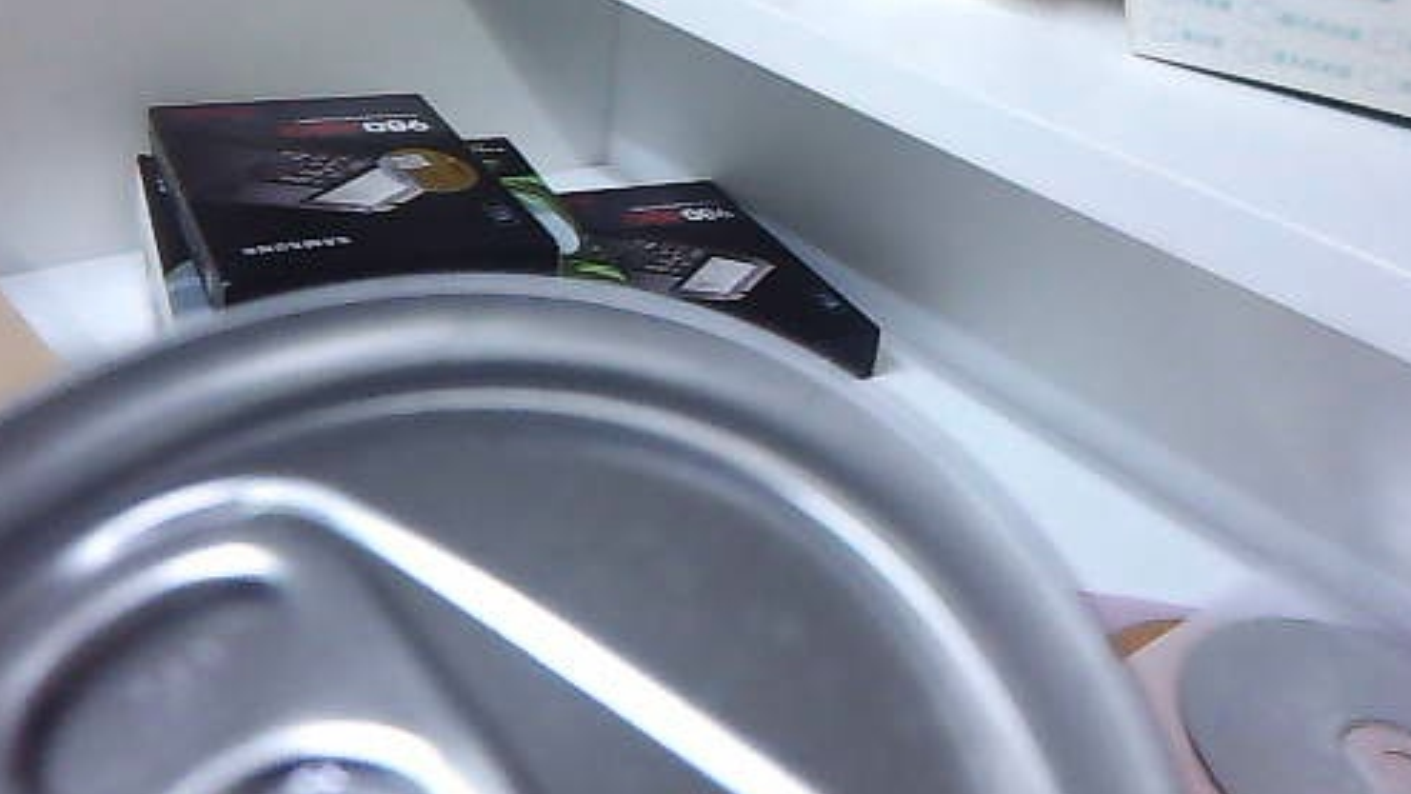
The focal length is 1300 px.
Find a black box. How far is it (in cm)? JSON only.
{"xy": [315, 189], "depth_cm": 41.8}
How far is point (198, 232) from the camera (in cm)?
38.5
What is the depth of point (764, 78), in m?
0.561
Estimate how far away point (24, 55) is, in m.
0.450
